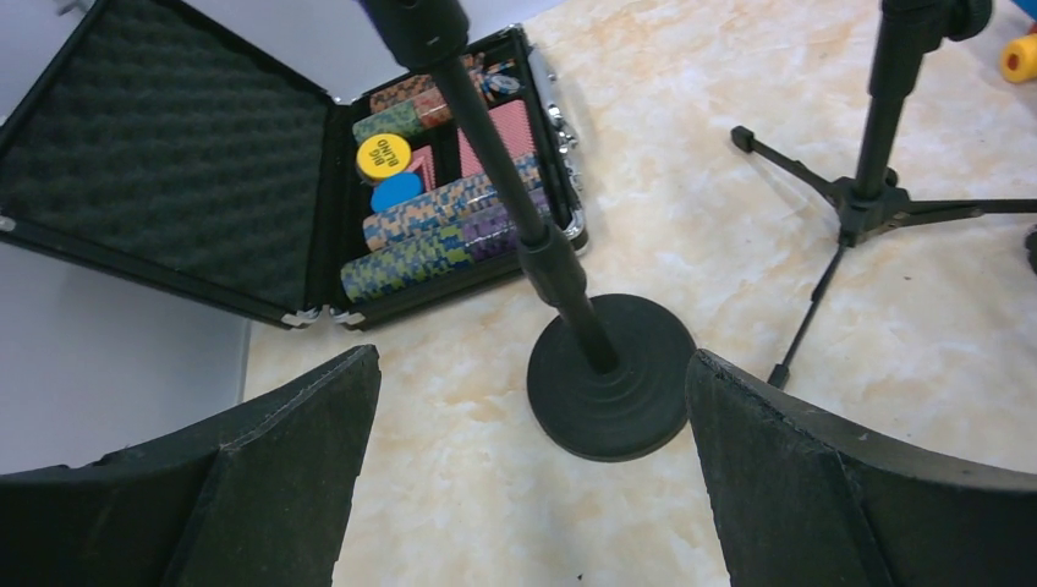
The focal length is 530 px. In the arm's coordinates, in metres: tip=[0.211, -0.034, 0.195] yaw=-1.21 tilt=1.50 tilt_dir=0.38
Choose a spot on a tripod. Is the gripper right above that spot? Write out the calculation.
Tripod: at (874, 184)
Spot straight below the gripper: (646, 512)
Gap right in the image ~ 0.153 m
Gap up in the image ~ 0.140 m
Image right, in the arm's axes = (cos(yaw), sin(yaw)) = (cos(-1.21), sin(-1.21)) = (0.353, -0.936)
Image up, in the arm's axes = (-sin(yaw), cos(yaw)) = (0.936, 0.353)
Move = gap right * image right + gap up * image up = 0.153 * (0.353, -0.936) + 0.140 * (0.936, 0.353) = (0.185, -0.094) m
Goal = tip + move = (0.211, -0.034) + (0.185, -0.094) = (0.396, -0.128) m
Length of the move = sqrt(0.185**2 + (-0.094)**2) = 0.208 m
Lined up (within 0.02 m)? 0.208 >= 0.02, so no
